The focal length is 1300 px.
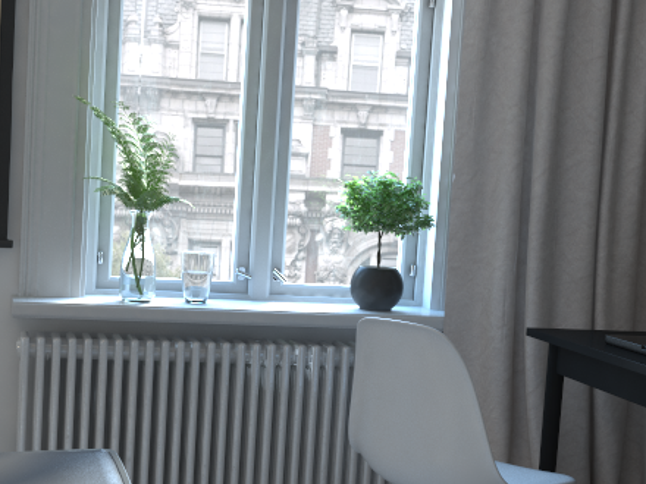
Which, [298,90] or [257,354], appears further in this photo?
[298,90]

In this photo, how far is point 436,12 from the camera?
396cm

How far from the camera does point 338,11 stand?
394 cm

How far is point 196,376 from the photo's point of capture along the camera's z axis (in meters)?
3.63

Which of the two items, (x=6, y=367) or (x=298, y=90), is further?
(x=298, y=90)

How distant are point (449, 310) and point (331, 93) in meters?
0.75

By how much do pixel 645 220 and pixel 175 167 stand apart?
137 cm

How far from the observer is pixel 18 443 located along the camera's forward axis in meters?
3.51

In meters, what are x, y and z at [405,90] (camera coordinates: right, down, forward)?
(0.25, -0.46, 4.01)

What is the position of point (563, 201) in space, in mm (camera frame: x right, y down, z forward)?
(674, -111, 3765)

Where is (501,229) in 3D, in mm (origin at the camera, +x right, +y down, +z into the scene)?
(494, -33, 3697)

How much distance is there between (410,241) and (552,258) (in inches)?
18.3

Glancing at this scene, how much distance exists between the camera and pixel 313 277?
397 centimetres

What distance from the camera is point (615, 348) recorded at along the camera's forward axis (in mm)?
3197

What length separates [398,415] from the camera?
2.98 meters

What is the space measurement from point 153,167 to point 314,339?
2.36 ft

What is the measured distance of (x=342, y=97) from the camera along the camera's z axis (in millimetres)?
3956

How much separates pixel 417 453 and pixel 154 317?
0.93m

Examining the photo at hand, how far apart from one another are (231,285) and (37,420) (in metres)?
0.72

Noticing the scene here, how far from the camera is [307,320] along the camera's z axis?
3651 mm
